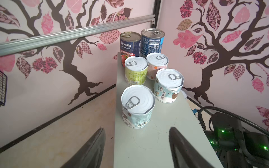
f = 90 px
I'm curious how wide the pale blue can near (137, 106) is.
About 67 mm.

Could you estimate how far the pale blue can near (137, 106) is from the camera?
About 194 mm.

